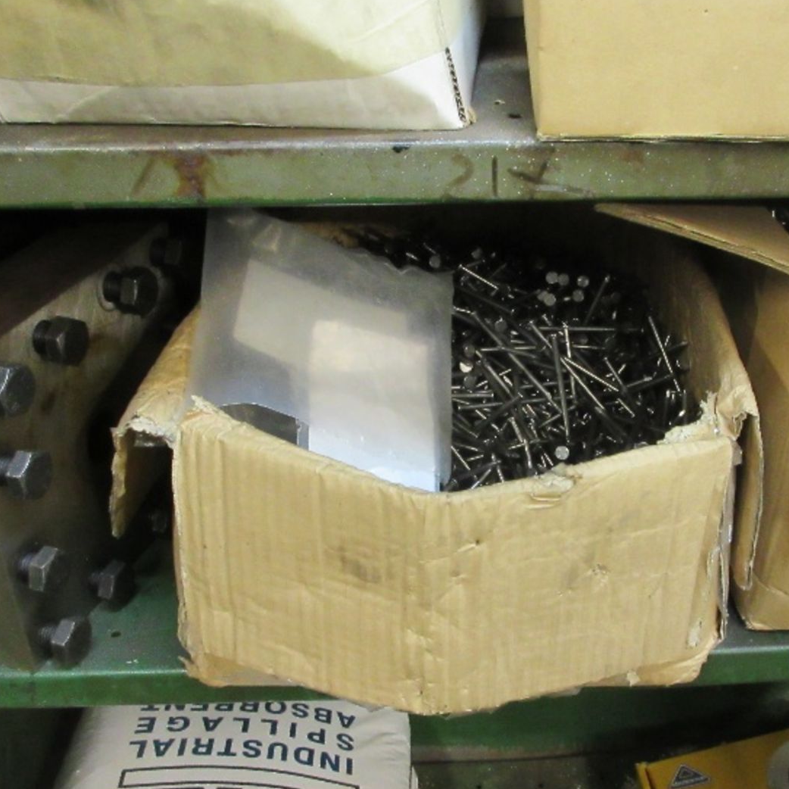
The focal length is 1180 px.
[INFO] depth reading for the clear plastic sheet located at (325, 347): 73 cm
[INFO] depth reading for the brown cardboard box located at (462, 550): 58 cm
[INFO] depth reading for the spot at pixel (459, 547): 58 cm
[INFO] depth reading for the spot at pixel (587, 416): 78 cm
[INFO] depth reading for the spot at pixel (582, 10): 53 cm
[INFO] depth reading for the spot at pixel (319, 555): 60 cm
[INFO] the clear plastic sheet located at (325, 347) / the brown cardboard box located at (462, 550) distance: 21 cm
